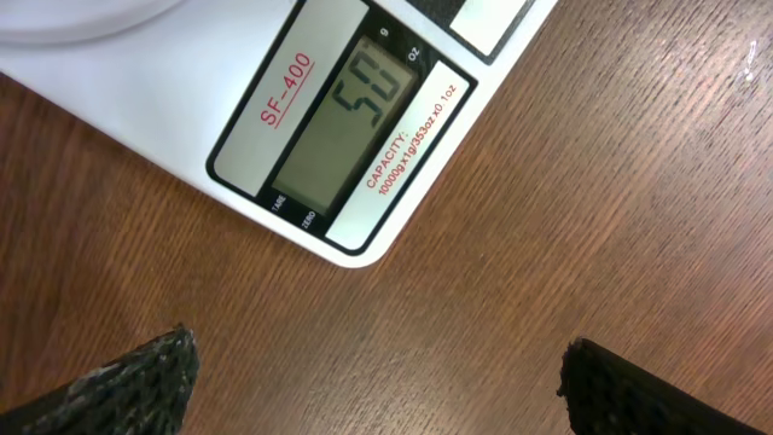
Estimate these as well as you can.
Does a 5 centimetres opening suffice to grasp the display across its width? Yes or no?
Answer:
Yes
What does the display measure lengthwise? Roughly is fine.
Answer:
~5 centimetres
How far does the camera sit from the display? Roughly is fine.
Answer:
~12 centimetres
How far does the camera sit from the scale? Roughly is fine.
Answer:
~11 centimetres
